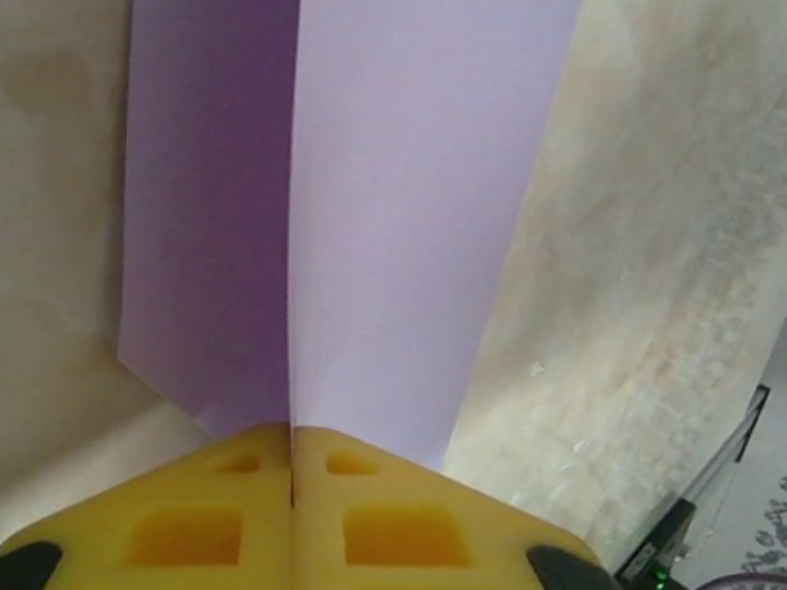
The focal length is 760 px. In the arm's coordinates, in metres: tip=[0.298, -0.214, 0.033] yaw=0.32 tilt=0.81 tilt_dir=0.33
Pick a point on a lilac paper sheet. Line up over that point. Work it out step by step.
Lilac paper sheet: pixel (339, 182)
Going straight down, the gripper lands at: (187, 389)
Error right in the picture ≈ 0.025 m
Error up in the picture ≈ 0.025 m
Picture right, in the arm's axes = (cos(yaw), sin(yaw)) = (cos(0.32), sin(0.32)) = (0.949, 0.315)
Picture up, in the arm's axes = (-sin(yaw), cos(yaw)) = (-0.315, 0.949)
Move = error right * picture right + error up * picture up = 0.025 * (0.949, 0.315) + 0.025 * (-0.315, 0.949) = (0.016, 0.032) m
Target = tip + move = (0.298, -0.214) + (0.016, 0.032) = (0.314, -0.182) m
Distance to move = sqrt(0.016^2 + 0.032^2) = 0.036 m
Lined up already (within 0.02 m)? 0.036 >= 0.02, so no
